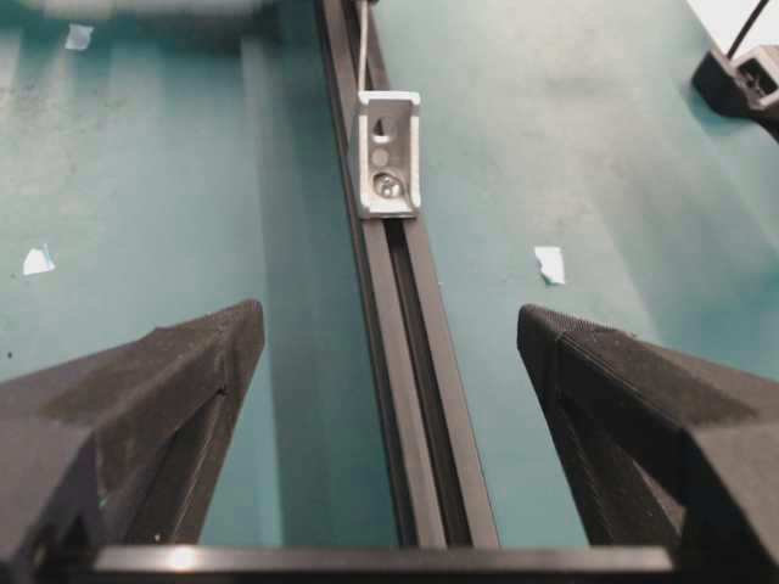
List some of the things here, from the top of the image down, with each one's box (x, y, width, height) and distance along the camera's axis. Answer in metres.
- white paper scrap: [66, 24, 28, 27], 0.327 m
- black plastic part: [693, 50, 86, 89], 0.363 m
- silver metal bracket: [349, 91, 72, 128], 0.245 m
- white paper scrap: [23, 245, 33, 31], 0.252 m
- white paper scrap: [534, 247, 32, 38], 0.288 m

